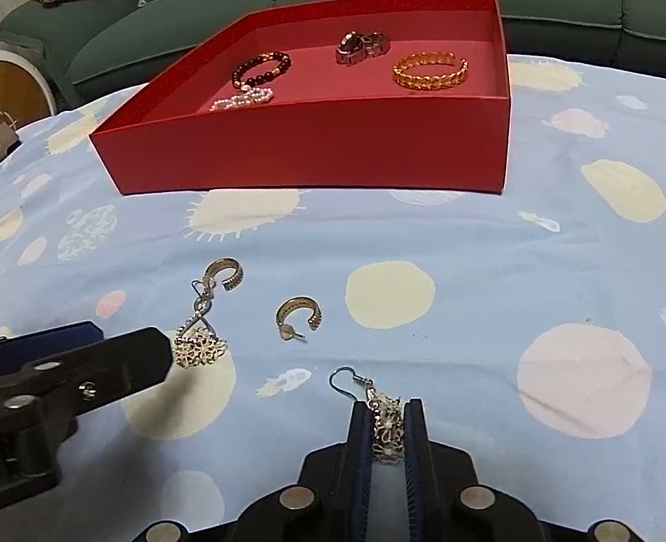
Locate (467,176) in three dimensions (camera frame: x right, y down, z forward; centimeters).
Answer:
(6.1, -4.5, 19.4)

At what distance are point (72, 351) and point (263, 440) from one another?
0.068 metres

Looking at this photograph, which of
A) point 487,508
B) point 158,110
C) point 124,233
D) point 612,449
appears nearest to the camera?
point 487,508

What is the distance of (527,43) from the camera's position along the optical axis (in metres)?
0.700

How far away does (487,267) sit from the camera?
0.166 m

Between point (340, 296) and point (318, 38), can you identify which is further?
point (318, 38)

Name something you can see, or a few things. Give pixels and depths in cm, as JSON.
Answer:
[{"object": "bench", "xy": [599, 264], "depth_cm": 15.4}, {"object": "filigree drop earring", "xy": [386, 435], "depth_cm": 12.7}]

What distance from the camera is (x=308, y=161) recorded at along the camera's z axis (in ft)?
0.699

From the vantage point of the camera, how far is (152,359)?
0.433ft

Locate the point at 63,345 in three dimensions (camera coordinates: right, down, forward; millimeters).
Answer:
(-109, 27, 149)

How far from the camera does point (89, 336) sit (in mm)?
162

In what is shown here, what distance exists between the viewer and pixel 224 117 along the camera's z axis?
0.671 ft

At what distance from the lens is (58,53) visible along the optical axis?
102.9 cm

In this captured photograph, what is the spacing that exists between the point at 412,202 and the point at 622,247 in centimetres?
9.9

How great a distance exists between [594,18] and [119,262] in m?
0.858

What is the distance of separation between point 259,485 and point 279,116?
0.514 feet

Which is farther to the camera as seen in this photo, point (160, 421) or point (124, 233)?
point (124, 233)

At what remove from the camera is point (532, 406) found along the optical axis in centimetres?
12.4
